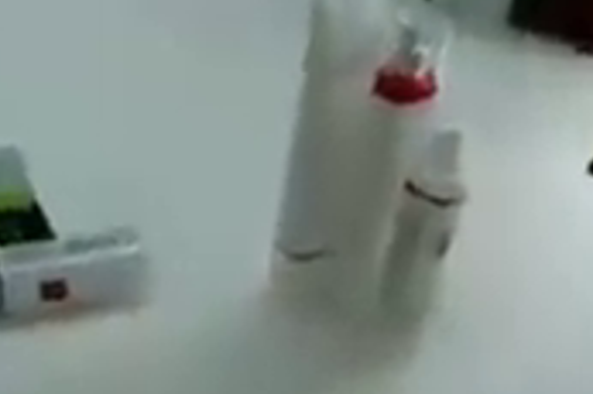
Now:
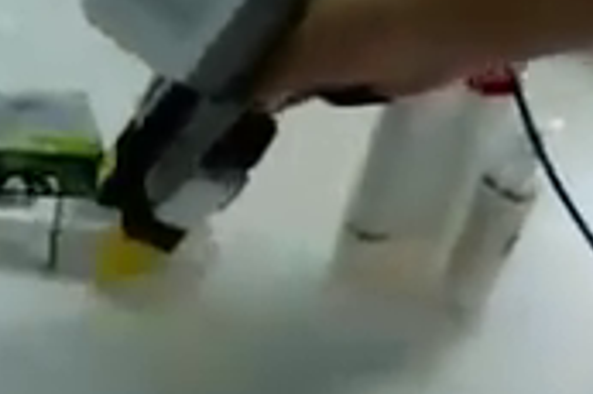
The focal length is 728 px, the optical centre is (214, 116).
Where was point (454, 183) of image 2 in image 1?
[377, 194]
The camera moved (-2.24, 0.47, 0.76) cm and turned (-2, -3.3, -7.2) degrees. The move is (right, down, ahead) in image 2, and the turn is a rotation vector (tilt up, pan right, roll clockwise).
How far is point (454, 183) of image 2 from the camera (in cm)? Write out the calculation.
Match in image 1: (377, 194)
Lens distortion: too large to triangulate
Estimated depth ≈ 38.4 cm
